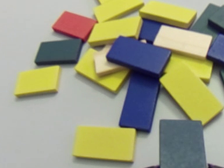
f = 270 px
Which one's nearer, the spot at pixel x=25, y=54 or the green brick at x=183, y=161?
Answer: green brick at x=183, y=161
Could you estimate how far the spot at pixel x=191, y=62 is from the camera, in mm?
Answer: 176
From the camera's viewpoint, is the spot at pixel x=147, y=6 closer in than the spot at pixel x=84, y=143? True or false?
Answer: False
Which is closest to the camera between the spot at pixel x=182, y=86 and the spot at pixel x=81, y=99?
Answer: spot at pixel x=182, y=86
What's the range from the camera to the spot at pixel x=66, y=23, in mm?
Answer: 233
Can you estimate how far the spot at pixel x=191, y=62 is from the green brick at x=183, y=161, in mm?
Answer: 78
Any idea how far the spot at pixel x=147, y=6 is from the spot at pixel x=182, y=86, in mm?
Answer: 79
